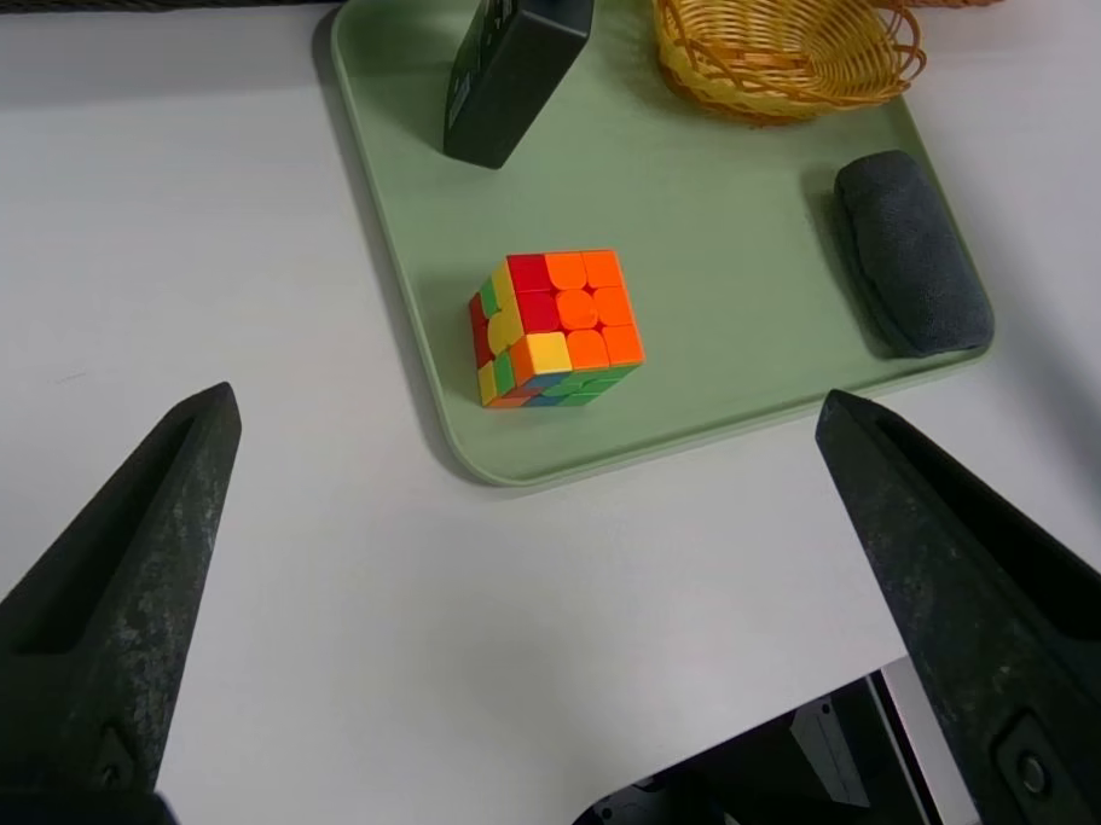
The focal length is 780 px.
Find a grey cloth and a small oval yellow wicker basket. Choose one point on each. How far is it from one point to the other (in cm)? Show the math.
Grey cloth: pixel (921, 285), depth ≈ 43.3 cm
Small oval yellow wicker basket: pixel (781, 62), depth ≈ 48.0 cm
Offset in the image plane ≈ 15.9 cm
Depth offset = 48.0 − 43.3 = 4.7 cm
Total distance = √(offset in the image plane² + depth offset²) = √(15.9² + 4.7²) = 16.6 cm
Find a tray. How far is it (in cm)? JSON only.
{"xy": [636, 176], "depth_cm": 43.9}
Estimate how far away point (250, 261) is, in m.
0.357
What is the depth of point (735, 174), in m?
0.464
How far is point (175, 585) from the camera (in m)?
0.095
